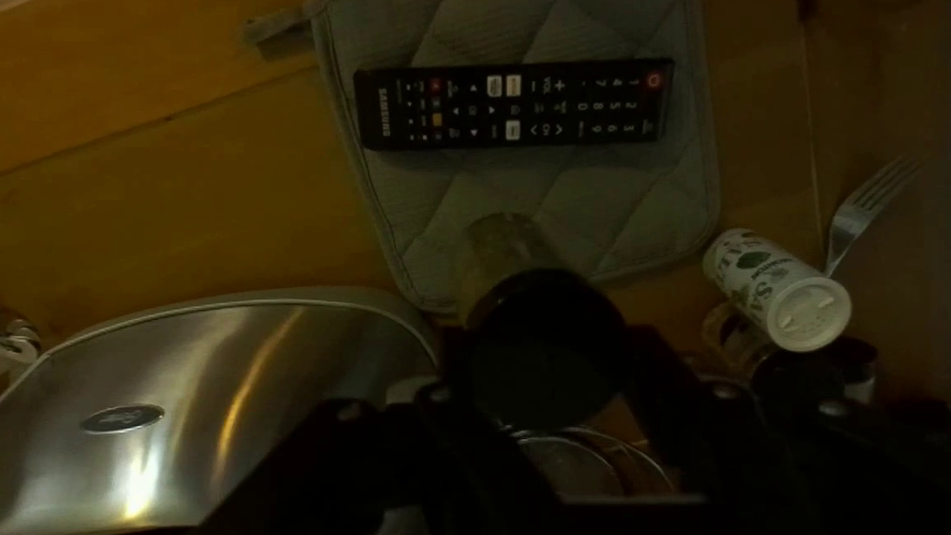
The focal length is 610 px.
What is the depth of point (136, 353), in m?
0.33
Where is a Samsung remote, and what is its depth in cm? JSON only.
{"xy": [514, 104], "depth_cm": 33.1}
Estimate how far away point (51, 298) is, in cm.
41.1
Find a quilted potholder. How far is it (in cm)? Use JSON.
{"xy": [592, 195], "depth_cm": 36.9}
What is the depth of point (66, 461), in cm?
26.5
